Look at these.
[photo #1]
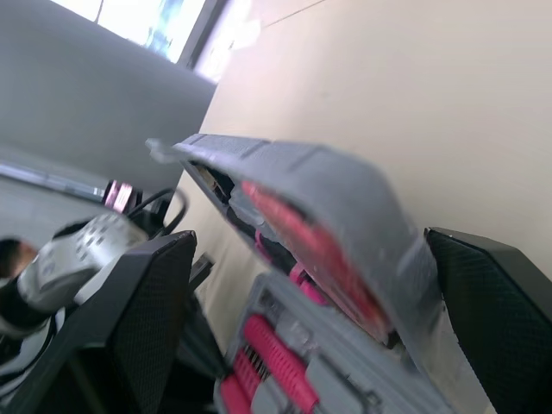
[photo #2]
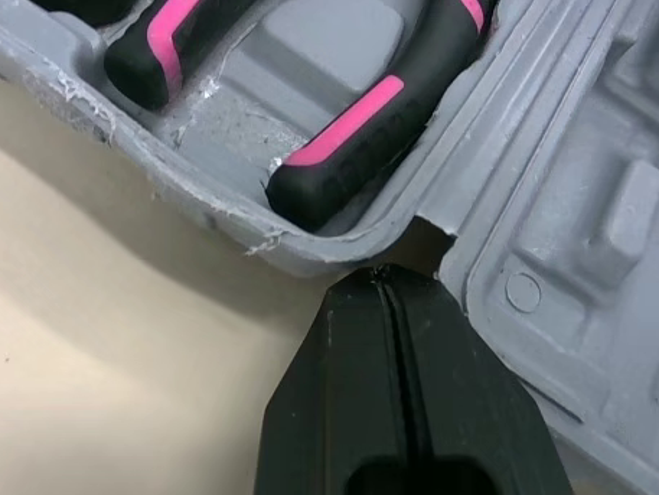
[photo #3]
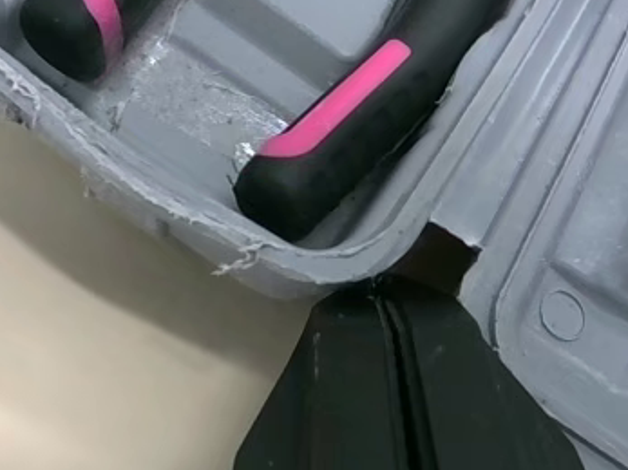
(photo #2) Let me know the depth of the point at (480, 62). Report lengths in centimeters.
Roughly 10.2 centimetres

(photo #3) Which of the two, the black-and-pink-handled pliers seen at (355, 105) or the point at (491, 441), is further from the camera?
The black-and-pink-handled pliers seen at (355, 105)

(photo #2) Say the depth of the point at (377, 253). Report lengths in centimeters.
Roughly 8.4 centimetres

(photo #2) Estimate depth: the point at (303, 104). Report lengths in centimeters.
Roughly 10.7 centimetres

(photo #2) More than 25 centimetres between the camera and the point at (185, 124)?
No

